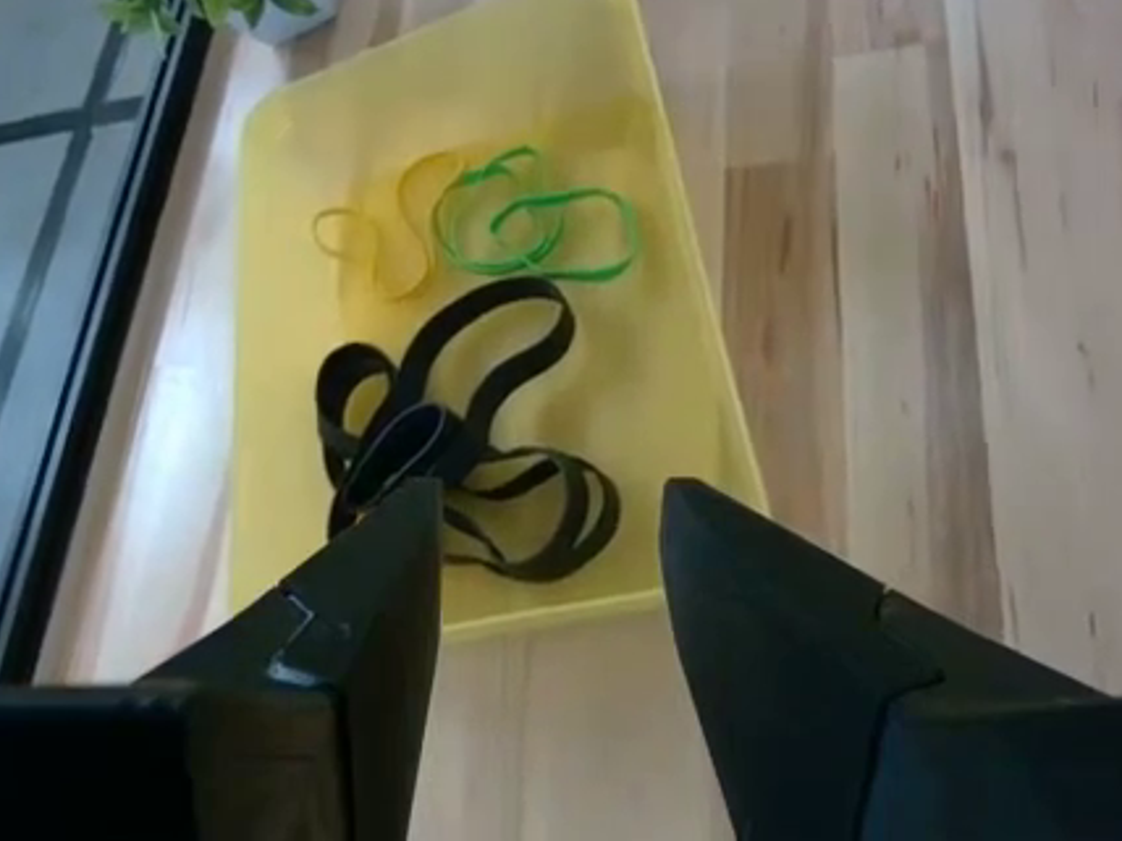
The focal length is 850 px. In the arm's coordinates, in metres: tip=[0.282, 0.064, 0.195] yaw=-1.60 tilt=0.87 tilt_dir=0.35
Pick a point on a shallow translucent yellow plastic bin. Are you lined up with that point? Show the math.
Shallow translucent yellow plastic bin: at (522, 72)
Going straight down, the gripper lands at: (775, 680)
Offset right in the picture ≈ -0.072 m
Offset up in the picture ≈ 0.263 m
Picture right, in the arm's axes = (cos(yaw), sin(yaw)) = (cos(-1.60), sin(-1.60)) = (-0.029, -1.000)
Picture up, in the arm's axes = (-sin(yaw), cos(yaw)) = (1.000, -0.029)
Move = offset right × picture right + offset up × picture up = -0.072 × (-0.029, -1.000) + 0.263 × (1.000, -0.029) = (0.265, 0.064) m
Goal = tip + move = (0.282, 0.064) + (0.265, 0.064) = (0.547, 0.128) m
Distance to move = √(0.265² + 0.064²) = 0.273 m
Lined up (within 0.02 m)? 0.273 ≥ 0.02, so no
